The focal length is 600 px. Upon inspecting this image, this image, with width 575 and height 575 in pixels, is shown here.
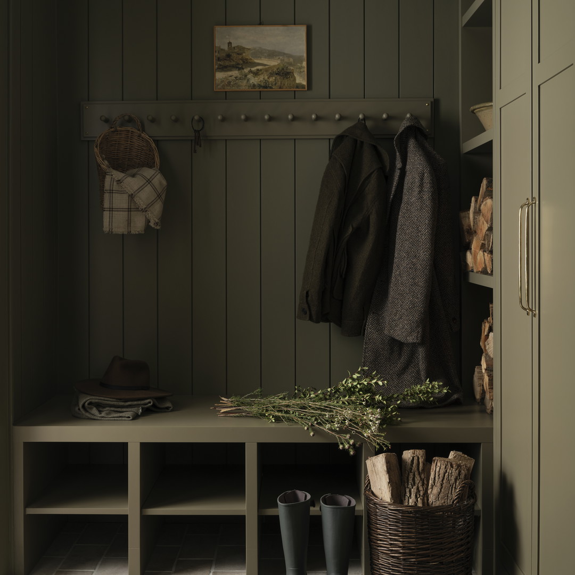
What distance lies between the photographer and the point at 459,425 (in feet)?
7.02

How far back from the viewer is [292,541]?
79.3 inches

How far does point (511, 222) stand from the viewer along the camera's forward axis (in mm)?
1885

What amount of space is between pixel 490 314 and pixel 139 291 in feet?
4.80

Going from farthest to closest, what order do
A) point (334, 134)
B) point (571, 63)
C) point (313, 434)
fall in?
1. point (334, 134)
2. point (313, 434)
3. point (571, 63)

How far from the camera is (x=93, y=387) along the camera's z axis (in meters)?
2.33

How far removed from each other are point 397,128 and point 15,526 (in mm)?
2124

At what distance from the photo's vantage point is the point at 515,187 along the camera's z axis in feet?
6.09

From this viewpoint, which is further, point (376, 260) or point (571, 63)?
point (376, 260)

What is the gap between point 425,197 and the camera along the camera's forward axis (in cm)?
230

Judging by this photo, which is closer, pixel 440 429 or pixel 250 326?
pixel 440 429

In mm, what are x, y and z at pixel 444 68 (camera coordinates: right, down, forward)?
(668, -933, 2574)

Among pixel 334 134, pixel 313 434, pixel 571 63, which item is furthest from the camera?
pixel 334 134

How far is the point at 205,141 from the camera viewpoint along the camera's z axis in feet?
8.51

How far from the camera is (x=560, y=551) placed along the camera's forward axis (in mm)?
1593

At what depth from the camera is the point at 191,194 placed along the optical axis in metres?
2.61

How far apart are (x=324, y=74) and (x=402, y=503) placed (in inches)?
68.3

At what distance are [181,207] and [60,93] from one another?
71 centimetres

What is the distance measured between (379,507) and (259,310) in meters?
1.02

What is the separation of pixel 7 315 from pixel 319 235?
3.89 ft

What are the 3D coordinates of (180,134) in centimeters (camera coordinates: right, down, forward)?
(-46, -65, 257)

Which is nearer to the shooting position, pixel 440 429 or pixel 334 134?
pixel 440 429

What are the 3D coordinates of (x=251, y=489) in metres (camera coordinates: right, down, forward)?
(-0.13, 0.71, 2.11)
